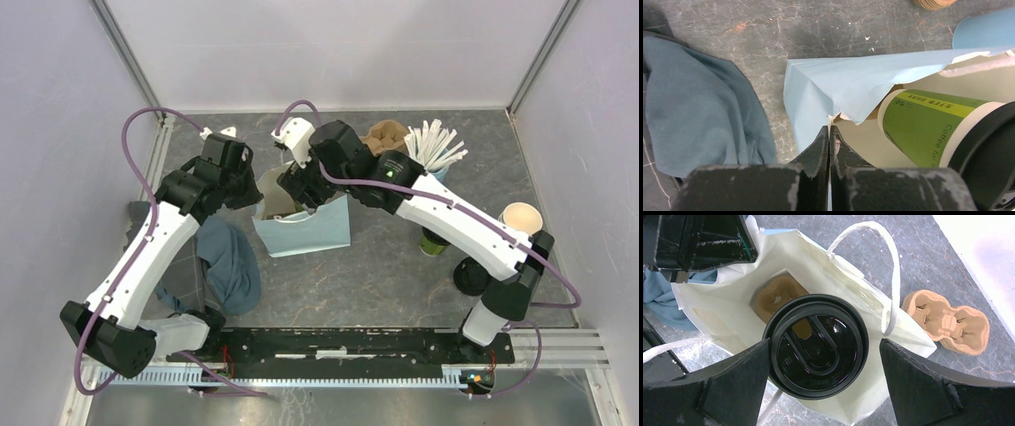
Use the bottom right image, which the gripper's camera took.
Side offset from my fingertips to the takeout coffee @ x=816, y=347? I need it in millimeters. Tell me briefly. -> Should be 8 millimetres to the left.
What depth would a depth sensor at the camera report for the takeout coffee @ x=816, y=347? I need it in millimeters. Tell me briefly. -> Looks like 151 millimetres.
